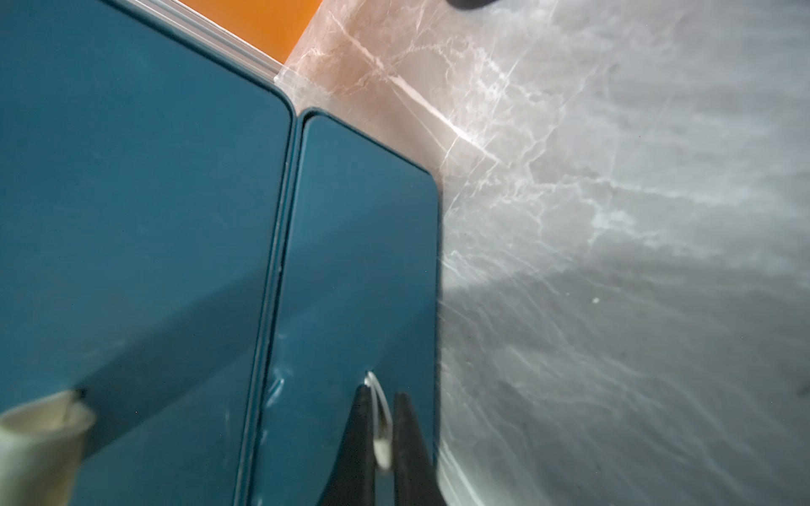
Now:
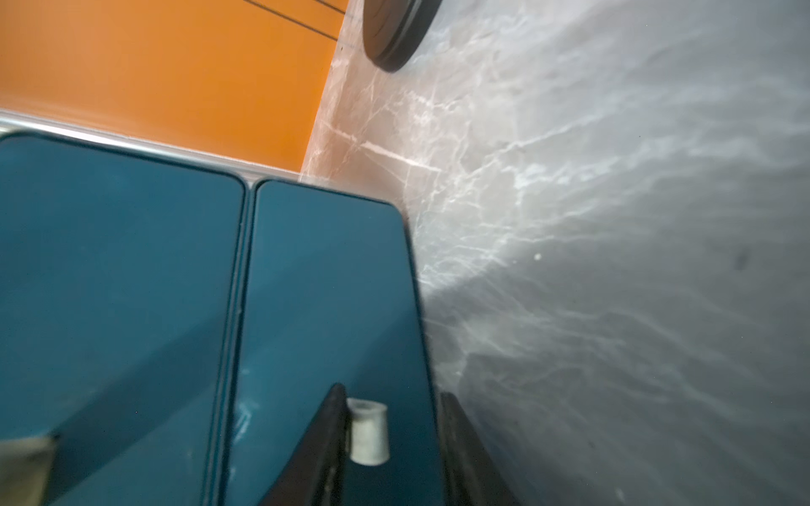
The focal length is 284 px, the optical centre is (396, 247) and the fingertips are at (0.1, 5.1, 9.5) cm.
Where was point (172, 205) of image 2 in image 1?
[209, 118]
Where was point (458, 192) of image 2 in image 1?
[517, 196]
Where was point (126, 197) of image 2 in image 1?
[152, 91]
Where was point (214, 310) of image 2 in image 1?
[254, 265]
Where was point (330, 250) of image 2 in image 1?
[372, 217]
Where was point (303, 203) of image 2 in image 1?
[349, 151]
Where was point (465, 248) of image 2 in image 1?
[510, 255]
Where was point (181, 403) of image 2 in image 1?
[218, 365]
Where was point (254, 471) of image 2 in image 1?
[284, 435]
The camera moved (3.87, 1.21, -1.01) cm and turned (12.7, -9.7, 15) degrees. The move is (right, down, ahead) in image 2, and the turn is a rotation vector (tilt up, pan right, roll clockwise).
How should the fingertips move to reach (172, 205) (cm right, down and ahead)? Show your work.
In image 1: (209, 118)
Lens distortion: small
With the camera's turn undone = (209, 118) rotated by (-12.7, 9.7, -15) degrees = (264, 234)
Disparity in x = 264 − 172 = 92 px
Pixels from centre = 264 − 396 = -132 px
Depth = (focal length × move right − pixels from centre × move ahead) ÷ disparity = (284 × 3.87 − (-132) × (-1.01)) ÷ 92 = (1099.08 − 133.32) ÷ 92 = 965.76 ÷ 92 = 10.5 cm
Right of the camera = (x − centre x) × depth ÷ focal length = (172 − 396) × 10.5 ÷ 284 = -8.3 cm
Down from the camera = (y − centre y) × depth ÷ focal length = (205 − 247) × 10.5 ÷ 284 = -1.6 cm
From the fingertips = (right, down, depth) − fingertips = (-8.3, -1.6, 10.5) − (0.1, 5.1, 9.5) = (-8.4, -6.7, 1.0) cm
Between the fingers? no
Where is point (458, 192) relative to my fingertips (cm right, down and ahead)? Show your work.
In image 1: (517, 196)
Lens distortion: small
With the camera's turn undone = (517, 196) rotated by (-12.7, 9.7, -15) degrees = (563, 220)
Disparity in x = 563 − 458 = 105 px
Pixels from centre = 563 − 396 = 167 px
Depth = (focal length × move right − pixels from centre × move ahead) ÷ disparity = (284 × 3.87 − 167 × (-1.01)) ÷ 105 = (1099.08 − (-168.67)) ÷ 105 = 1267.75 ÷ 105 = 12.1 cm
Right of the camera ≈ 2.7 cm
Down from the camera ≈ -2.2 cm
From the fingertips = (right, down, depth) − fingertips = (2.7, -2.2, 12.1) − (0.1, 5.1, 9.5) = (2.6, -7.3, 2.6) cm
Between the fingers? no
